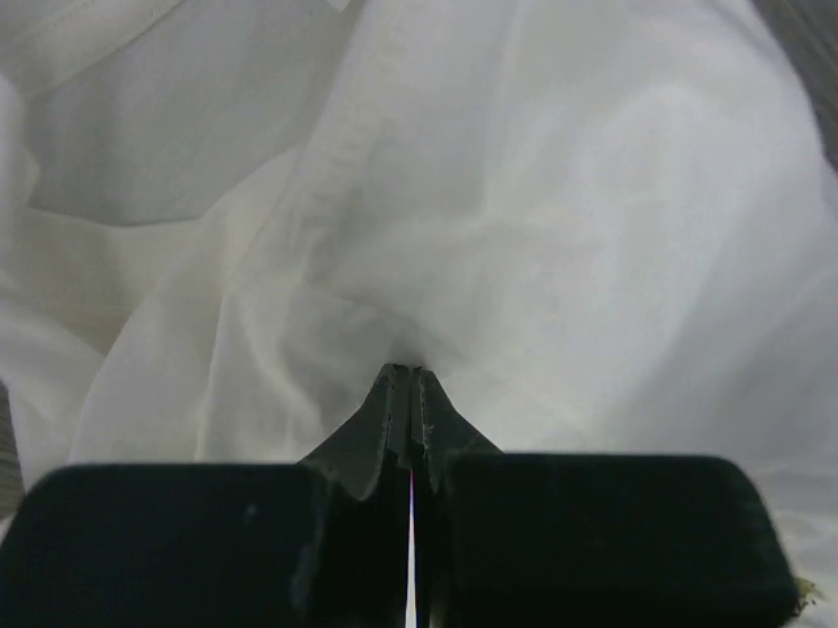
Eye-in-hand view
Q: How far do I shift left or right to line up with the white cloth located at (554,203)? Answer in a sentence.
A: In the left-right direction, the white cloth is displaced from the claw by 4.1 cm right.
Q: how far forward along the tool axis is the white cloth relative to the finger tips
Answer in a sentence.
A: In the pointing direction, the distance still to close between the jaws and the white cloth is 3.4 cm.
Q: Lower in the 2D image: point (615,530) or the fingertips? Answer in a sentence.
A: Point (615,530) is lower in the 2D image.
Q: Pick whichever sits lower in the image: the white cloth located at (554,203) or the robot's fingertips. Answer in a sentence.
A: In the image, the robot's fingertips appear lower than the white cloth located at (554,203).
